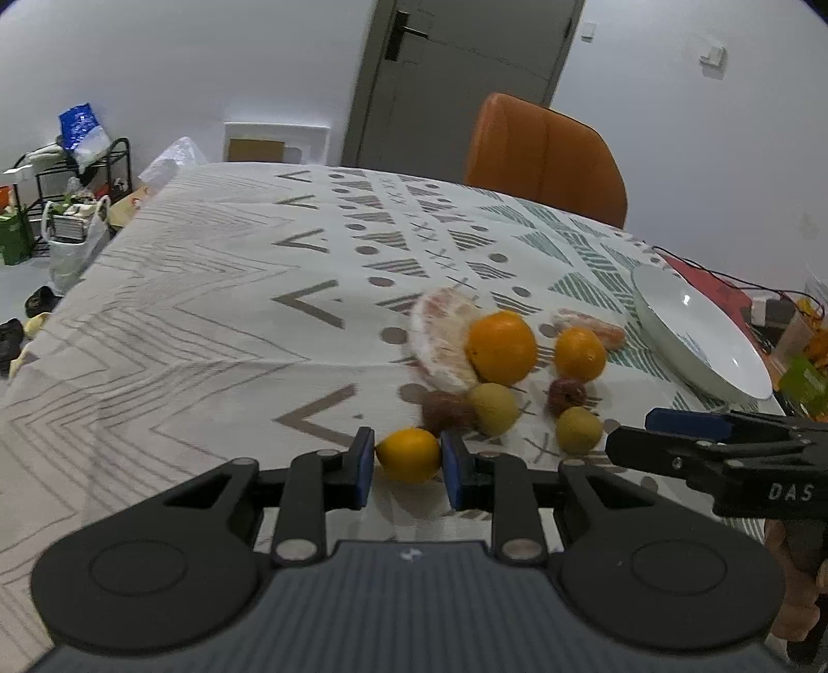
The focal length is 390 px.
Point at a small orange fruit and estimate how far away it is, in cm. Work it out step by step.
Pixel: (501, 347)
Edge pixels: (482, 317), (522, 378)
Apparent size = √((522 − 482)² + (378 − 317)²) = 73 px
Physical size ≈ 4.2 cm
Distance = focal length × physical size / apparent size = 390 × 4.2 / 73 = 22.4 cm
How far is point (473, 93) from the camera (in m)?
1.421
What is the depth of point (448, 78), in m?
1.355
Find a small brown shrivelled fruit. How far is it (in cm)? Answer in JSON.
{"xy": [567, 393], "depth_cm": 20.9}
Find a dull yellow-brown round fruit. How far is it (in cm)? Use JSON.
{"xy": [579, 430], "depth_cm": 18.9}
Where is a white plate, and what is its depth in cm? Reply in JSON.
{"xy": [685, 325], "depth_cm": 36.5}
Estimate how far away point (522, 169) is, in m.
0.741
